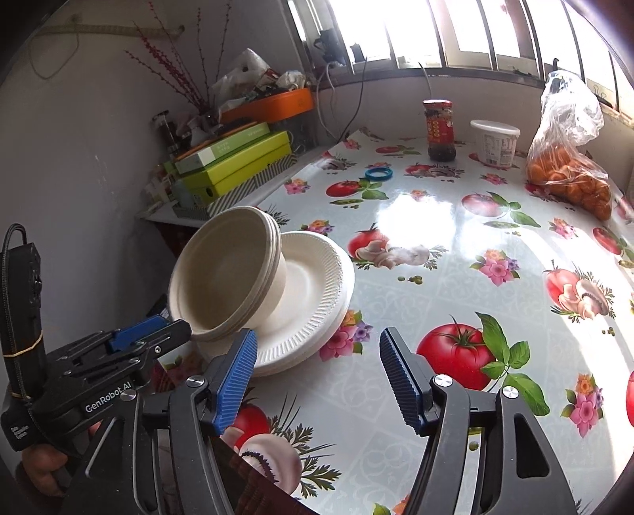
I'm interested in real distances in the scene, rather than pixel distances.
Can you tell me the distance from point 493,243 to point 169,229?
1.127 m

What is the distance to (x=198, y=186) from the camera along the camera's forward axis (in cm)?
51.4

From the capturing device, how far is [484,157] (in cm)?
38.7

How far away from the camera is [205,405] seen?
0.225 ft

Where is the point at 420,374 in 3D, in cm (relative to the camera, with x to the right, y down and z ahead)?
(3.9, 3.9, 7.9)

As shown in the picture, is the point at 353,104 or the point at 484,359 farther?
the point at 353,104

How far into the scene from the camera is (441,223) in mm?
285

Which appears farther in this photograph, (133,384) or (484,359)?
(484,359)

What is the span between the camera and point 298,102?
591 millimetres

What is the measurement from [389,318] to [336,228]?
0.547 feet

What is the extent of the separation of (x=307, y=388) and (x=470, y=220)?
11.18 inches

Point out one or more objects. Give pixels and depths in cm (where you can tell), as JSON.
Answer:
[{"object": "sauce jar", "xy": [438, 129], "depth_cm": 39.5}, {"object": "bowls", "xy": [230, 277], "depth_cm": 23.2}, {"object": "white tub", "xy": [495, 144], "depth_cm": 34.3}, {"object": "blue ring", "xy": [378, 173]}, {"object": "table", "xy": [455, 246], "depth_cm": 24.9}, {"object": "plates", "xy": [312, 293], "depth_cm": 22.6}]

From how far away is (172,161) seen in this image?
0.766m

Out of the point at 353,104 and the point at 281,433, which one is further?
the point at 353,104

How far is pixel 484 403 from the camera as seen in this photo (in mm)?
61

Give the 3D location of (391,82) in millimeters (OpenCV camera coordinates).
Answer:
(206, -514, 504)

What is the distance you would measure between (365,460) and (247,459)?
86 mm

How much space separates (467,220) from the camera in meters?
0.277
